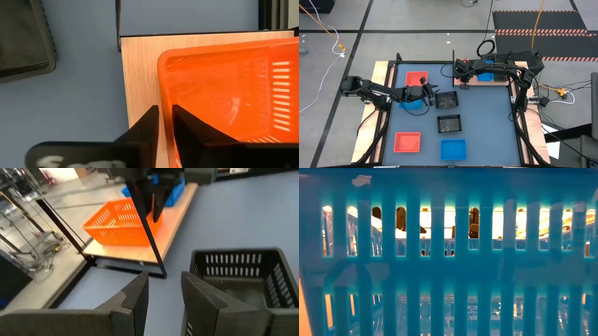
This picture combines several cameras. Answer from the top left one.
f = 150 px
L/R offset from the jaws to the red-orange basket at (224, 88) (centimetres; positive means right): +7.1
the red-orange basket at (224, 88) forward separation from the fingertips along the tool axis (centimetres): 5.7
